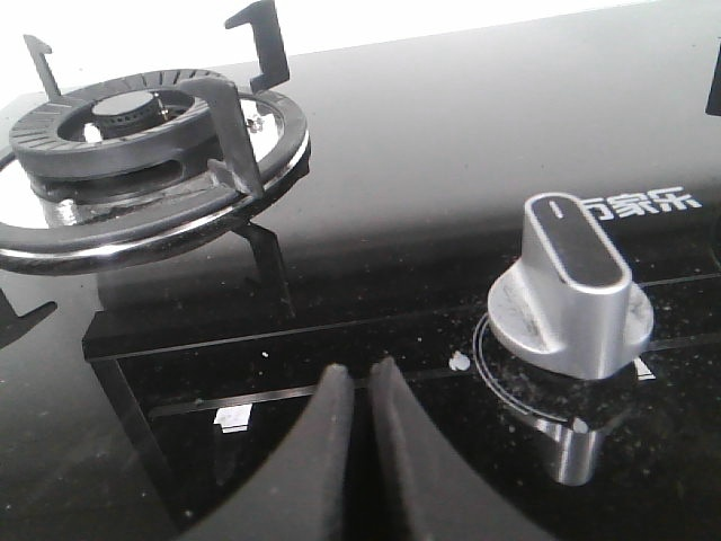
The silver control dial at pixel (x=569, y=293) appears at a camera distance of 0.13 meters.
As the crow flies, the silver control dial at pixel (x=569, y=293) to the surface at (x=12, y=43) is 0.60 meters.
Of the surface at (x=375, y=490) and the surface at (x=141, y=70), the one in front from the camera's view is the surface at (x=375, y=490).
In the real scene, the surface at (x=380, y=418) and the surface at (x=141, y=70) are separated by 0.56 meters, point to point.
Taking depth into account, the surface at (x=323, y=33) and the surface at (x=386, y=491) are 0.54 meters apart.
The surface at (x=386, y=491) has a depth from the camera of 0.08 meters.
